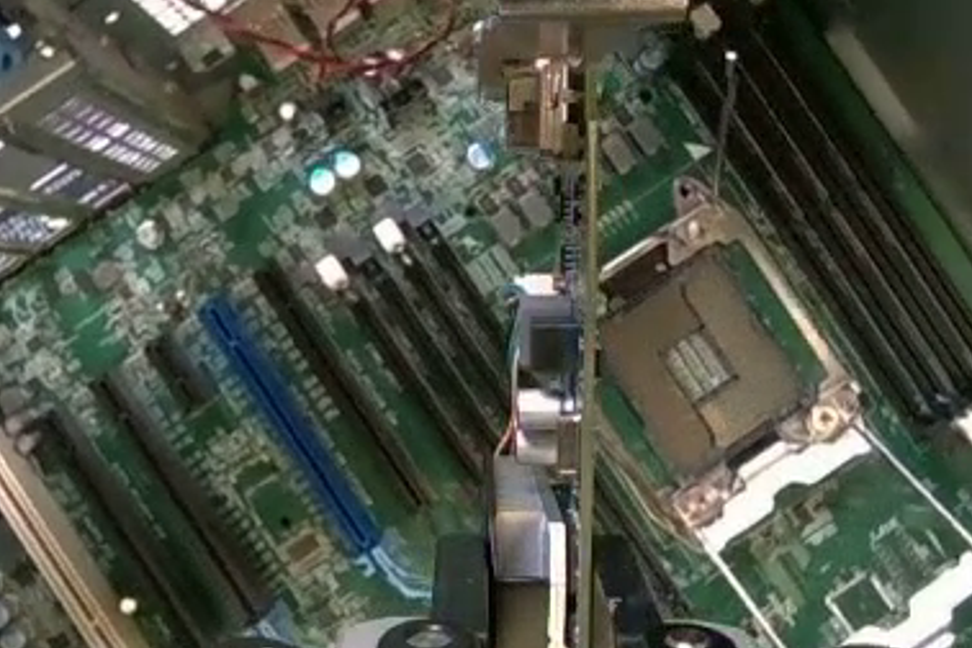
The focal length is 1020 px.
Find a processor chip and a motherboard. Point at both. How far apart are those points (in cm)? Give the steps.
Processor chip: at (690, 353), depth ~ 31.5 cm
Motherboard: at (219, 420), depth ~ 31.9 cm
Offset in the image plane ~ 14.9 cm
Depth offset = 31.9 - 31.5 = 0.4 cm
Distance = sqrt(offset in the image plane**2 + depth offset**2) = sqrt(14.9**2 + 0.4**2) = 14.9 cm
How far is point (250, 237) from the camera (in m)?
0.320
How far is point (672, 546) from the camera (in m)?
0.314
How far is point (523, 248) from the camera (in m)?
0.317
